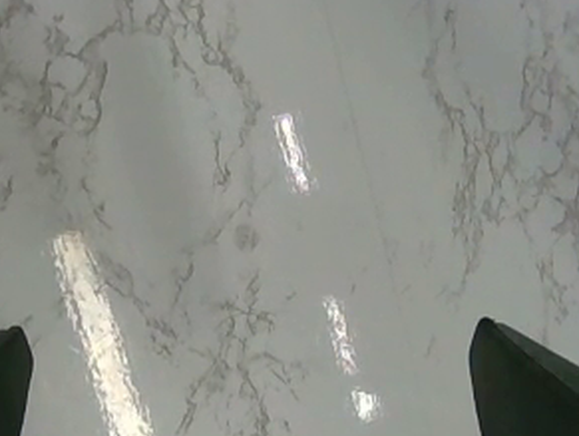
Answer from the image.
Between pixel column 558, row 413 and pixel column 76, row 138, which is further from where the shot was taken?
pixel column 76, row 138
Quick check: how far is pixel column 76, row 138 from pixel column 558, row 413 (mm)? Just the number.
261
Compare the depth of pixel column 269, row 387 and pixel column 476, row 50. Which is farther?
pixel column 476, row 50
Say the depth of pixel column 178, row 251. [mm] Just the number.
351
